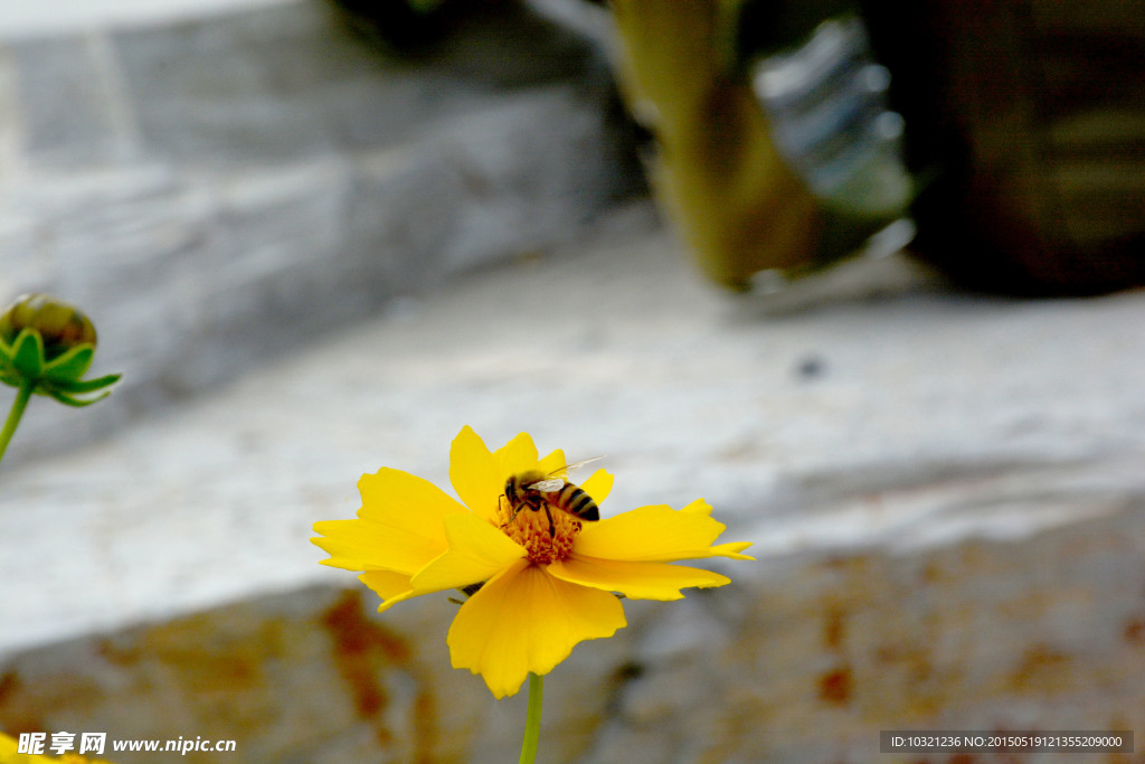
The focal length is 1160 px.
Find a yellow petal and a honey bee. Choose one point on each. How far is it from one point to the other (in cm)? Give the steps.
Yellow petal: at (528, 624), depth ≈ 12.5 cm
Honey bee: at (550, 494), depth ≈ 14.7 cm
Gap across the image ≈ 1.2 cm
Depth gap = 14.7 - 12.5 = 2.2 cm
Straight-line distance = √(gap across the image² + depth gap²) = √(1.2² + 2.2²) = 2.5 cm
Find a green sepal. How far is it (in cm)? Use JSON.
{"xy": [84, 384], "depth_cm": 15.2}
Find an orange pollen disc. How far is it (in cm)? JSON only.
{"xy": [540, 531], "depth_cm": 14.1}
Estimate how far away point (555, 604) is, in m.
0.126
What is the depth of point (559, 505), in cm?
14.6
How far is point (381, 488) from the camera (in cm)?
12.9
